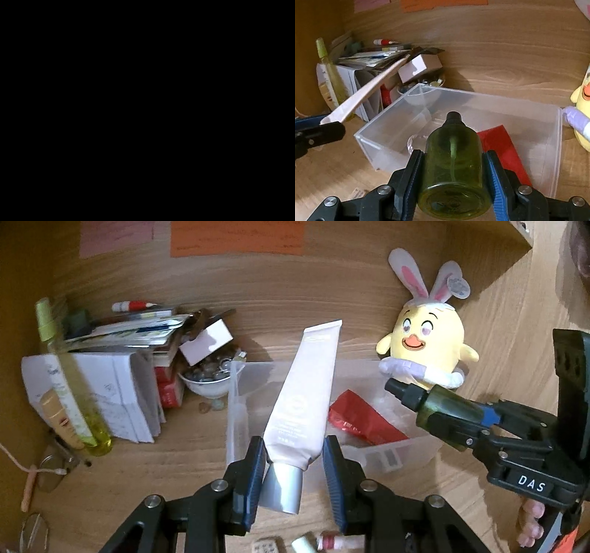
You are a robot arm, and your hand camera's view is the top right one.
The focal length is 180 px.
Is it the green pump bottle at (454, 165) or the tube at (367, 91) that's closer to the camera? the green pump bottle
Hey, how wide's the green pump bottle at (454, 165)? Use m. 0.033 meters
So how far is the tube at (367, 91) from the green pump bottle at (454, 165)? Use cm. 13.2 centimeters
